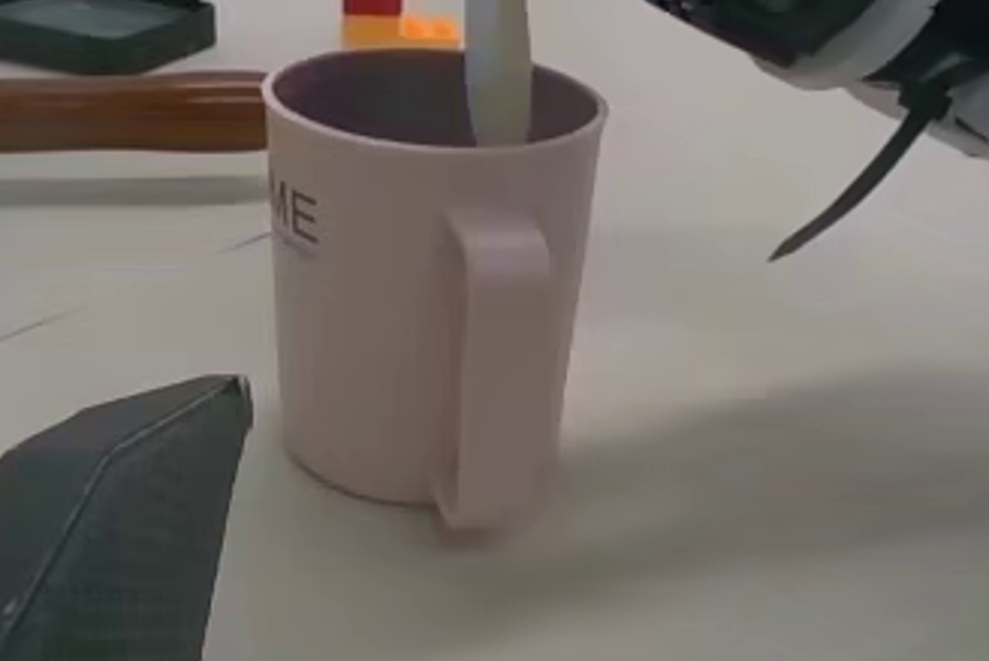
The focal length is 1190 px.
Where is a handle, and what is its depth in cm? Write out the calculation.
Position in the image: (508, 348)
Endpoints: (460, 370), (557, 373)
Size in pixels = √((557 − 460)² + (373 − 370)²) = 97 px
Actual size ≈ 2.2 cm
Depth = focal length × actual size ÷ size in pixels = 1190 × 2.2 ÷ 97 = 27.0 cm
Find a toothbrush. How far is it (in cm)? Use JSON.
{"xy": [489, 76], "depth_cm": 26.1}
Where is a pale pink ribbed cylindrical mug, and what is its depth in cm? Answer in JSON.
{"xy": [429, 258], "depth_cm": 25.2}
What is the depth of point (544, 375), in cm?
26.4
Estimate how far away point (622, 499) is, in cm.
29.4
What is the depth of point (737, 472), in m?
0.31
